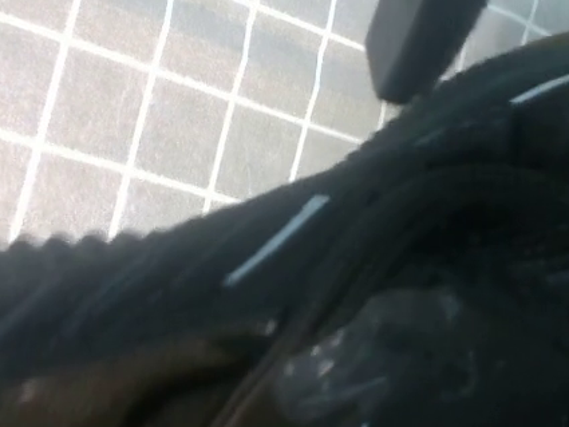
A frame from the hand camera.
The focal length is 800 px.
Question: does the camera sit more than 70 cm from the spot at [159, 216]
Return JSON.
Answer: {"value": false}

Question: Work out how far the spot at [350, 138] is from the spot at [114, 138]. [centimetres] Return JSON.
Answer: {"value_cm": 11.8}

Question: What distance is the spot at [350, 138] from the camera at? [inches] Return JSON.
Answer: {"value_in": 16.3}

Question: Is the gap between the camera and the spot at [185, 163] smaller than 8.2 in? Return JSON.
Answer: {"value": false}

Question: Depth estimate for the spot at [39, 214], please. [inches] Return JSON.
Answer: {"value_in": 14.0}

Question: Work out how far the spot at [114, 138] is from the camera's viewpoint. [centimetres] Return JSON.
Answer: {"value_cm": 37.0}

